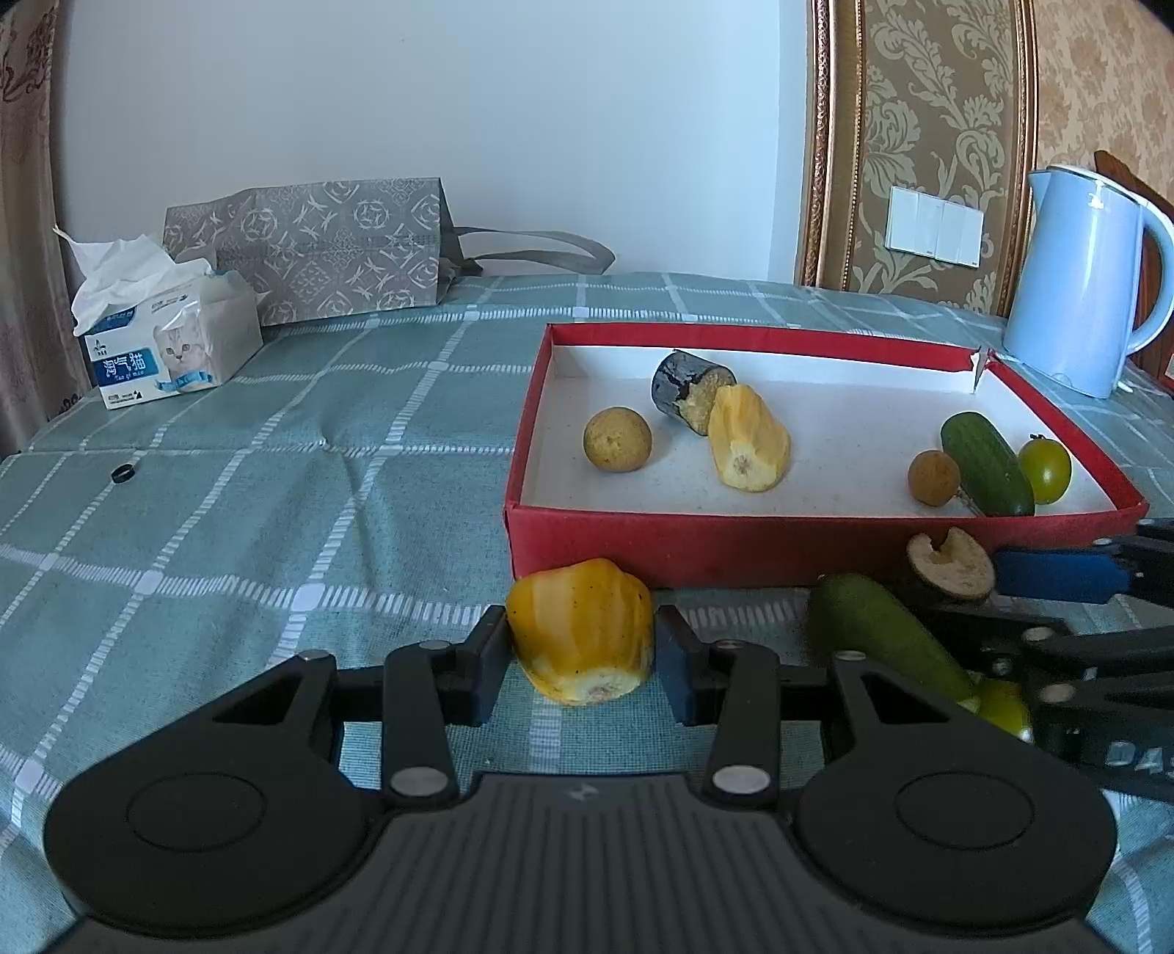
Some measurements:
Find the true width of the tan round fruit seen at (x=617, y=439). Report lengths in centimetres. Roughly is fine.
Answer:
3cm.
Which has the lower depth value, the green tomato seen at (x=1046, y=470) or the grey patterned bag seen at (x=316, y=243)?
Answer:
The green tomato.
Which one is closer up, the tissue pack seen at (x=169, y=331) or the green checked tablecloth seen at (x=257, y=514)?
Answer:
The green checked tablecloth.
